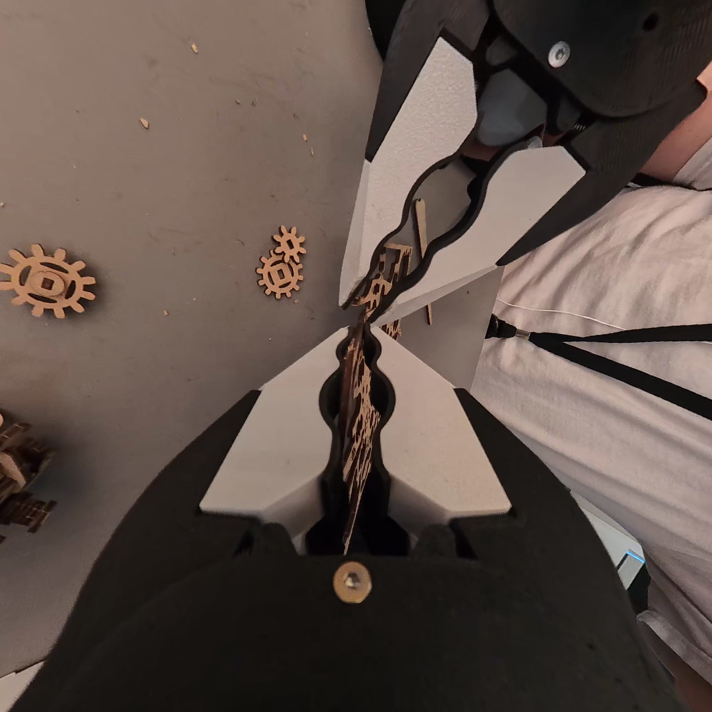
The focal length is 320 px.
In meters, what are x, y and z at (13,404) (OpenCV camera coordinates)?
(-0.153, 0.022, 0.148)

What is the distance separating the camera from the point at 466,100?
0.353 ft

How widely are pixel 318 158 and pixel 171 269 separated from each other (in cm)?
10.3

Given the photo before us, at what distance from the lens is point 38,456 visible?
0.15m

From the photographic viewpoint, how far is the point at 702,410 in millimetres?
251

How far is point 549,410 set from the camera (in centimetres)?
33.8

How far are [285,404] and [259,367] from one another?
0.13 metres

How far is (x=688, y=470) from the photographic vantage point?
0.863 ft

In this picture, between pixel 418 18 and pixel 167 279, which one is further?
pixel 167 279

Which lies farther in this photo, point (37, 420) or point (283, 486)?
point (37, 420)

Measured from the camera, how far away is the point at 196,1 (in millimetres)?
138

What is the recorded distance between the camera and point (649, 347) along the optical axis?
0.28 meters

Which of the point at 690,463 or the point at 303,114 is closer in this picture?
the point at 303,114

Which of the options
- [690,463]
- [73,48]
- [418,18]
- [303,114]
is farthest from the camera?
[690,463]

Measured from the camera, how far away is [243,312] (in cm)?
19.4

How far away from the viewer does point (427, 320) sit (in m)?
0.29

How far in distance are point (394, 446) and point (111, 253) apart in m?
0.16

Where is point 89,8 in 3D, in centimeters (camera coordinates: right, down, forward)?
(-9.8, -12.8, 12.2)

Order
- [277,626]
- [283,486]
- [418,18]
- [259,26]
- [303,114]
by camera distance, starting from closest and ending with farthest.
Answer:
[277,626]
[283,486]
[418,18]
[259,26]
[303,114]

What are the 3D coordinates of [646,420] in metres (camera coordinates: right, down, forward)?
(0.253, 0.057, 0.275)

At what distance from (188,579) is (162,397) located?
15.7cm

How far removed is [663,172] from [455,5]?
33.0 cm

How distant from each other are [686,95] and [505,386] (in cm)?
30.2
